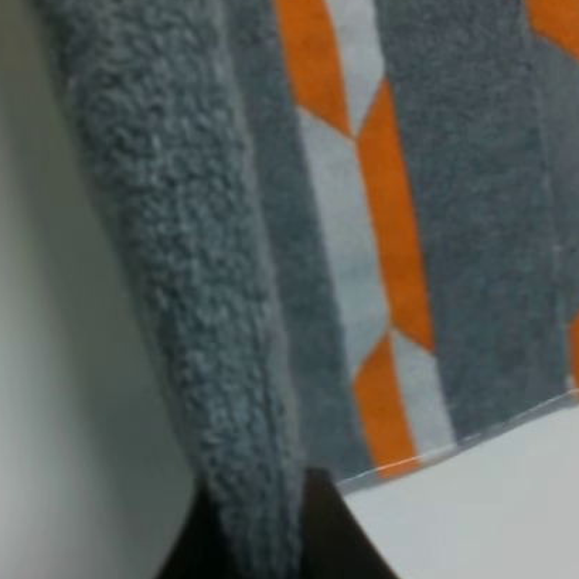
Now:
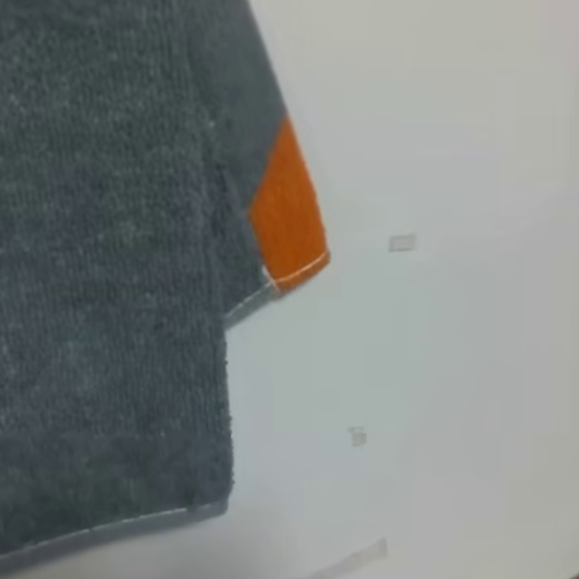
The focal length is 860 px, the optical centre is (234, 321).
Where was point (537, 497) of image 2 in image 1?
out of view
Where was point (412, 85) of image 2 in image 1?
out of view
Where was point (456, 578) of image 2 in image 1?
out of view
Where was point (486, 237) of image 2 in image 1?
out of view
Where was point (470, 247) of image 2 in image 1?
out of view
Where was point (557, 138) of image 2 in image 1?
out of view
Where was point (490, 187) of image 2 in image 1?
out of view
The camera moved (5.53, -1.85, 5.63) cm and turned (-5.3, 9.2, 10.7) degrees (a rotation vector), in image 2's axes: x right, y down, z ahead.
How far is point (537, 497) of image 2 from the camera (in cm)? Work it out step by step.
Match in image 1: out of view, so can't triangulate
Depth: about 33.4 cm
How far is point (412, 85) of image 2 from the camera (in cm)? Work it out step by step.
Match in image 1: out of view, so can't triangulate
Depth: about 26.6 cm
